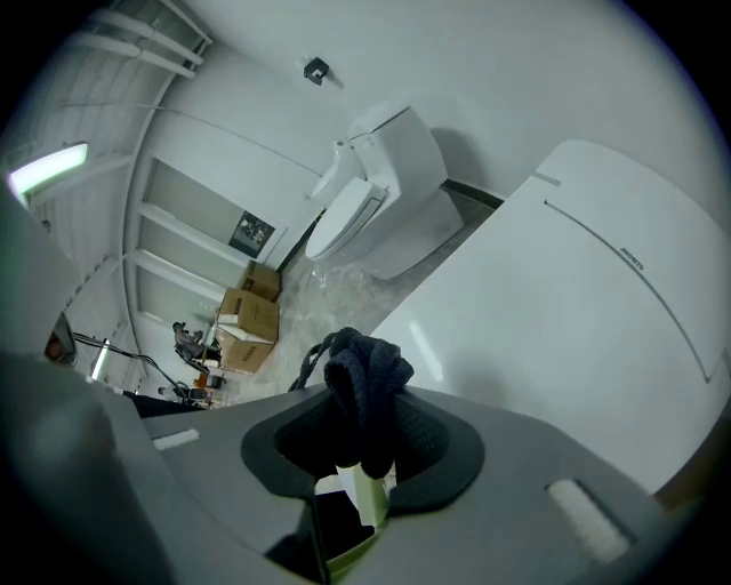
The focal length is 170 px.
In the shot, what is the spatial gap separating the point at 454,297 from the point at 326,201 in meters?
1.62

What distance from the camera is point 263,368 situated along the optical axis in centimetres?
181.7

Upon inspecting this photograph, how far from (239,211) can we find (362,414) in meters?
2.83

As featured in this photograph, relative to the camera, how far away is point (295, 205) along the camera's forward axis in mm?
2053

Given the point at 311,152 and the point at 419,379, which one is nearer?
the point at 419,379

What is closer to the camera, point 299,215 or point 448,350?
point 448,350

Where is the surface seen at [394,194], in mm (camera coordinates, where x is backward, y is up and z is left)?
(-580, 381, -111)

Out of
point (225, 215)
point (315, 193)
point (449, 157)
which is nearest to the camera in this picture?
point (449, 157)

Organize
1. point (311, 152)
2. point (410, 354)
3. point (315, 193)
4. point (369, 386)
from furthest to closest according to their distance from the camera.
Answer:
point (311, 152)
point (315, 193)
point (410, 354)
point (369, 386)

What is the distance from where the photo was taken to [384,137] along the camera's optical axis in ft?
1.36

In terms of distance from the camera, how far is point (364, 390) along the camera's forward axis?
3.30 inches

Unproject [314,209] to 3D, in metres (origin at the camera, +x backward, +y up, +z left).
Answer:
(-2.167, 1.205, 0.688)

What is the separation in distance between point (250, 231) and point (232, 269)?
750 mm

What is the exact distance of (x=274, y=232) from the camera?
88.18 inches

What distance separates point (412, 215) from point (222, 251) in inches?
111.44

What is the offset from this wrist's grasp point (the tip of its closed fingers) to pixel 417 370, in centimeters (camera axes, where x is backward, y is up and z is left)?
(-10.4, -4.3, -7.6)

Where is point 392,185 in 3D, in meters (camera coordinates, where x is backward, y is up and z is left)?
(-0.598, 0.436, -0.108)

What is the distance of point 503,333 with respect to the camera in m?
0.15

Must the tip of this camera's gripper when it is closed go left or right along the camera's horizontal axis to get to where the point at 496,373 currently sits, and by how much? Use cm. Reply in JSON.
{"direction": "right", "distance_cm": 14.4}

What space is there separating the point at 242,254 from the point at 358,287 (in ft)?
7.71

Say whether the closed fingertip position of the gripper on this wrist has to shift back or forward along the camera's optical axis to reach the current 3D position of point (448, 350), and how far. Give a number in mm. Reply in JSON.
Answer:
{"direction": "forward", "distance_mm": 85}

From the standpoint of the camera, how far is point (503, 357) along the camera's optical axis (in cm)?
14.6

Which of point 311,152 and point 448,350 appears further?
point 311,152

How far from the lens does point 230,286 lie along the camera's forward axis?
8.544 ft

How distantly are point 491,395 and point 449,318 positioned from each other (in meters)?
0.10

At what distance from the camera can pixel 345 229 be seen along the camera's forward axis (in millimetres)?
619

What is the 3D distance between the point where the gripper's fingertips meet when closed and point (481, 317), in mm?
162
